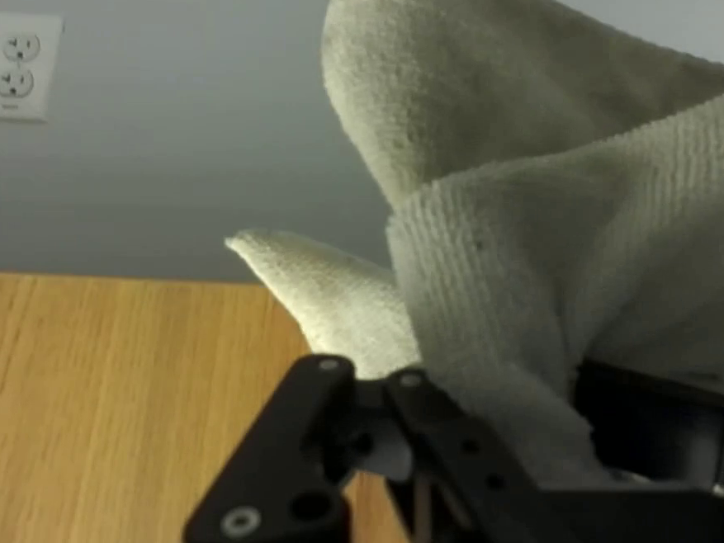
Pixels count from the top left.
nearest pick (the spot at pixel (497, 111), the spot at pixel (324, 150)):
spot at pixel (497, 111)
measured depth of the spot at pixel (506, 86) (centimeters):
14.7
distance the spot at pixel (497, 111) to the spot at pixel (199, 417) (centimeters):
13.9
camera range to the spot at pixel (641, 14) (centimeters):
60.8
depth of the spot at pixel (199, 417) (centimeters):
20.9
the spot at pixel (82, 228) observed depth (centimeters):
60.6
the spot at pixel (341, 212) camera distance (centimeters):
59.9
